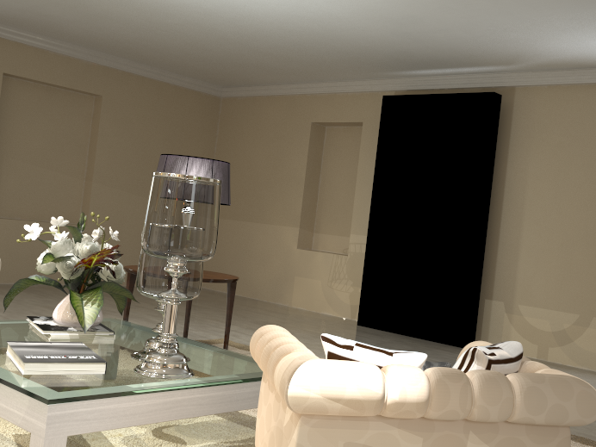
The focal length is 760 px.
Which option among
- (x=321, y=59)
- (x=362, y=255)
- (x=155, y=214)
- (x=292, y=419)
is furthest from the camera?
(x=362, y=255)

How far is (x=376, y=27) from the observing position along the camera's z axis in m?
5.53

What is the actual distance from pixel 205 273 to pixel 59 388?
112cm

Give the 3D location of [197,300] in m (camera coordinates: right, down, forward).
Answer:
(-1.00, 0.76, 7.71)

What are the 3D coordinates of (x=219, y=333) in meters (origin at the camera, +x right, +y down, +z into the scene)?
(-0.58, 0.81, 5.69)

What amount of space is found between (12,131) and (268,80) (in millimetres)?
2598

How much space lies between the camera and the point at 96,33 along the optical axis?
696 centimetres

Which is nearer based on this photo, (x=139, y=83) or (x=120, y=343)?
(x=120, y=343)

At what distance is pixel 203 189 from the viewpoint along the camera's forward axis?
102 inches

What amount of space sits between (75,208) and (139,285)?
5.39 m

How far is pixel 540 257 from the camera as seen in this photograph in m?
6.11

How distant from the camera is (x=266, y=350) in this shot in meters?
2.12

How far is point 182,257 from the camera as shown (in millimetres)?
2567

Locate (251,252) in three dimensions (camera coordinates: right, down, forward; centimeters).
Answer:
(-50, 32, 846)

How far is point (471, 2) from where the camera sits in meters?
4.67

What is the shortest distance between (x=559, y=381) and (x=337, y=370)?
23.7 inches

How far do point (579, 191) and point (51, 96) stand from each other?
5.07m

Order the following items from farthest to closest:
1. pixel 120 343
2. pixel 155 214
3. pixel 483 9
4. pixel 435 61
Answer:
pixel 435 61 > pixel 483 9 > pixel 120 343 > pixel 155 214

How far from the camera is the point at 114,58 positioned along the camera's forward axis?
7.94m

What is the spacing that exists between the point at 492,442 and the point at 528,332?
4429 millimetres

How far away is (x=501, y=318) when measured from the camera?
20.7ft

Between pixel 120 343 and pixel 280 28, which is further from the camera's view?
pixel 280 28
